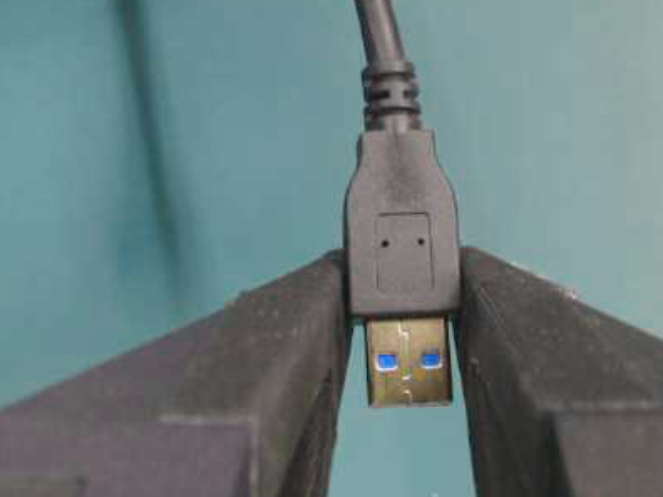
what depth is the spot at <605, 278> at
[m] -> Approximately 0.228 metres
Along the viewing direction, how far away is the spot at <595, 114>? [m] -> Approximately 0.227 metres
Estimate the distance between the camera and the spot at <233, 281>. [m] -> Approximately 0.221 metres
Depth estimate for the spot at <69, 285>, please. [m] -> Approximately 0.218 metres
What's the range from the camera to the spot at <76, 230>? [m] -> Approximately 0.218 metres
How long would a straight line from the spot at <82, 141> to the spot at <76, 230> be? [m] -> Approximately 0.018 metres
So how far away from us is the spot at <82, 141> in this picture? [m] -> Approximately 0.217 metres
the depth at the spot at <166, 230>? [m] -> Approximately 0.219 metres
